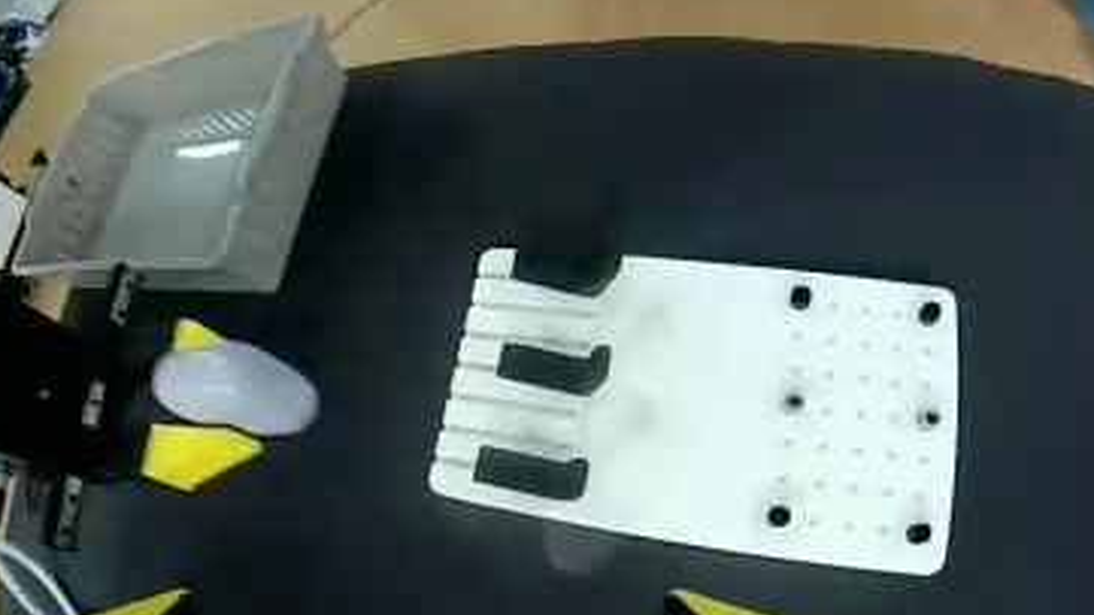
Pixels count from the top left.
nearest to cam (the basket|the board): the board
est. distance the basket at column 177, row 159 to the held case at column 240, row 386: 501 millimeters
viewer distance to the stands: 346 millimeters
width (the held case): 27 millimeters
